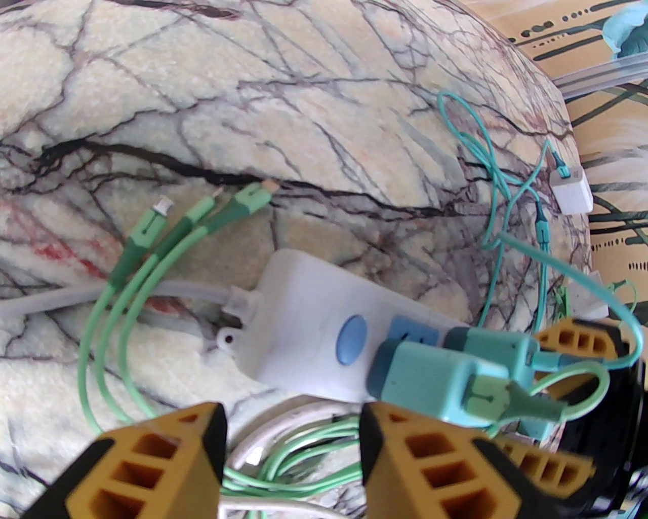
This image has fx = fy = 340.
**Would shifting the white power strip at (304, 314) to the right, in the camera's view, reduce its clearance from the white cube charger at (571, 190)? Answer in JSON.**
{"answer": "yes"}

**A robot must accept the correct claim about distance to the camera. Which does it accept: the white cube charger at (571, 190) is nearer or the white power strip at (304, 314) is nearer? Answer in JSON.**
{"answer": "the white power strip is nearer"}

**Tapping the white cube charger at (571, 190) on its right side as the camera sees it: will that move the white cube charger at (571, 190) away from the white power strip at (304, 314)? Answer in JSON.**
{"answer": "no"}

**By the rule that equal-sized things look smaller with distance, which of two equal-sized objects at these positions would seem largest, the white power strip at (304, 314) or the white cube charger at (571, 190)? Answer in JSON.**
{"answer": "the white power strip"}

